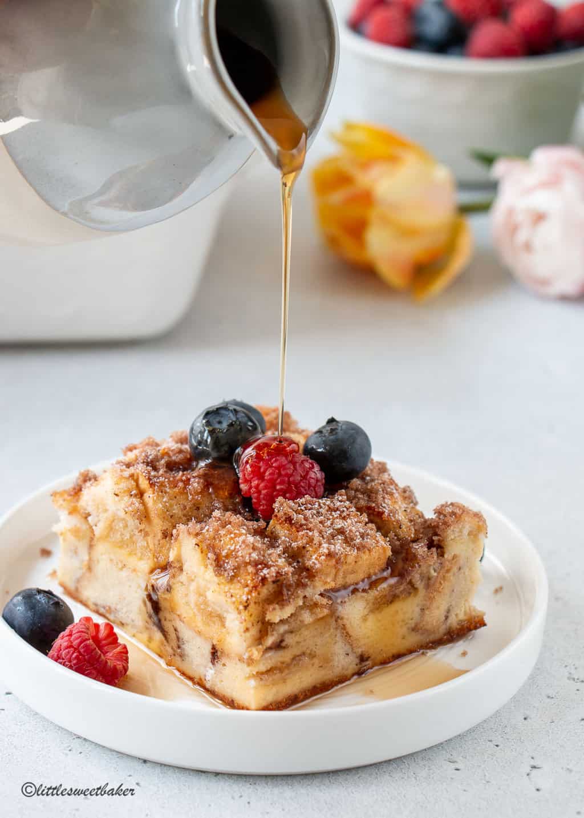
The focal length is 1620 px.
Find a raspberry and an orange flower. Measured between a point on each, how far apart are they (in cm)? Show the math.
Raspberry: at (277, 474), depth ≈ 36.8 cm
Orange flower: at (391, 211), depth ≈ 60.2 cm
Difference in the image plane ≈ 9.7 cm
Depth difference = 60.2 - 36.8 = 23.4 cm
Distance = √(difference in the image plane² + depth difference²) = √(9.7² + 23.4²) = 25.3 cm
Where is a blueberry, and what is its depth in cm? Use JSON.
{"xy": [222, 432], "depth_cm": 38.4}
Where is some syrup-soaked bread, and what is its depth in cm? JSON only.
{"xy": [266, 573], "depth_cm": 35.1}
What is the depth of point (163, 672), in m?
0.372
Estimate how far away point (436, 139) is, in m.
0.700
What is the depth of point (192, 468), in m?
0.394
